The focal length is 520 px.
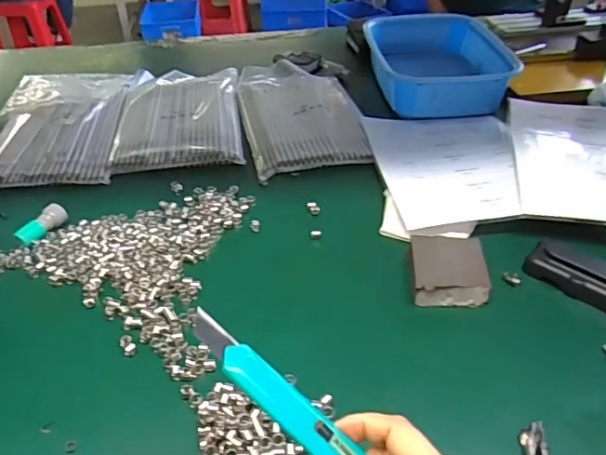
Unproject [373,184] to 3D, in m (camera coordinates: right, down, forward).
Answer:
(0.090, -0.055, 0.673)

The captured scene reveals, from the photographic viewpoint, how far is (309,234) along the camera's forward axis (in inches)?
23.63

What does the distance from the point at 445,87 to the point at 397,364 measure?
1.595 ft

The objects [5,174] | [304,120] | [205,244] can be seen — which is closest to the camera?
[205,244]

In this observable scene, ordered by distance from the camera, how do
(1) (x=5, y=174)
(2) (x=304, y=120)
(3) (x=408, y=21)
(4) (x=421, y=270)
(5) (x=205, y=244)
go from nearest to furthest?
(4) (x=421, y=270) → (5) (x=205, y=244) → (1) (x=5, y=174) → (2) (x=304, y=120) → (3) (x=408, y=21)

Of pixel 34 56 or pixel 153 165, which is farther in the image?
pixel 34 56

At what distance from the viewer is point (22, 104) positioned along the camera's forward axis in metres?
0.838

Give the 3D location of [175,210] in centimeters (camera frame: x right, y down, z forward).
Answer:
(-15.6, -2.0, 62.9)

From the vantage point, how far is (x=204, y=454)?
37.9 centimetres

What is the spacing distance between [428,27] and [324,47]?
0.238m

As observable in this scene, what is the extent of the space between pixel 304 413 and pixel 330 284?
0.265 meters

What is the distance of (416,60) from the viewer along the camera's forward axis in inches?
41.04

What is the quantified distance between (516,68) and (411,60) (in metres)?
0.267

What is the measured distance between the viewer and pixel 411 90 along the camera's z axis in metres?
0.799

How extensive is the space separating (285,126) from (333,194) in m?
0.173

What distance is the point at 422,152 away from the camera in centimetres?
73.7

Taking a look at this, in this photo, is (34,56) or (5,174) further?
(34,56)

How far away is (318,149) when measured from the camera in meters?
0.729

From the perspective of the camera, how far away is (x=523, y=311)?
50.3 cm

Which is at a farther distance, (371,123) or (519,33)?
(519,33)

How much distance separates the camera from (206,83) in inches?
36.15

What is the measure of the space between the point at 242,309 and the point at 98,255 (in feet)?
0.589

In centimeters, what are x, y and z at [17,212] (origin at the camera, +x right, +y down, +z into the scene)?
(-35.9, -1.9, 64.1)
